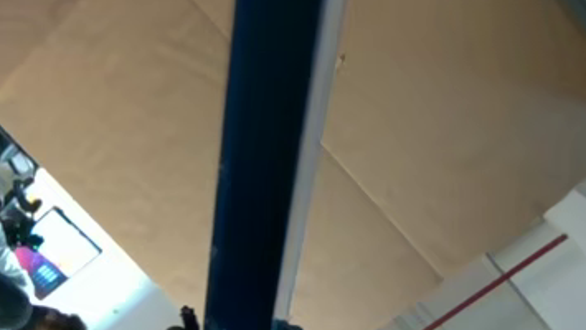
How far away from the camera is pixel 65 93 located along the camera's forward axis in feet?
2.99

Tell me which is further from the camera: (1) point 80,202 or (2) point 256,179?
(1) point 80,202

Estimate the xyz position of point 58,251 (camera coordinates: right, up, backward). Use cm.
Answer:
(-129.6, -47.9, -284.1)

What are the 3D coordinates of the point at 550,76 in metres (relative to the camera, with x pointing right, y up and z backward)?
(0.401, 0.139, -0.886)

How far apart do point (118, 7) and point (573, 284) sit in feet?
9.25

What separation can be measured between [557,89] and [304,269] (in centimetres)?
50.7

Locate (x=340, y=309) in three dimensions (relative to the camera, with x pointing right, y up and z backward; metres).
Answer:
(0.084, -0.262, -0.990)

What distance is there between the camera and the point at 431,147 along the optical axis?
0.92 m

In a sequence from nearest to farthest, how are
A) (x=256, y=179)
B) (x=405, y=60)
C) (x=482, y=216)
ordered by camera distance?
(x=256, y=179) → (x=405, y=60) → (x=482, y=216)

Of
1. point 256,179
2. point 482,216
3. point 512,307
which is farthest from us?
point 512,307

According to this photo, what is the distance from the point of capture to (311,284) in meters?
0.98

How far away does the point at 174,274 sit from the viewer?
0.98 metres

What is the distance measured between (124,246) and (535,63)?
76.6cm

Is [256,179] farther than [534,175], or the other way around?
[534,175]

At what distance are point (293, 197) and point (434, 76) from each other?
0.87m

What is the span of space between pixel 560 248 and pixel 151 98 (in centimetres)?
287.4

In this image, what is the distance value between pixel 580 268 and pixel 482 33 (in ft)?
8.18

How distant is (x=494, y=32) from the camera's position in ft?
2.86

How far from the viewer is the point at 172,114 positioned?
36.12 inches

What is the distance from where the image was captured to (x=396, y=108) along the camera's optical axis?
2.960ft

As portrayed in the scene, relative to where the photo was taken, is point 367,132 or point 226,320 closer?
point 226,320

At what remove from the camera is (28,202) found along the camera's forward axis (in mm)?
2417

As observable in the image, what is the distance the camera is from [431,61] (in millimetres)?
885
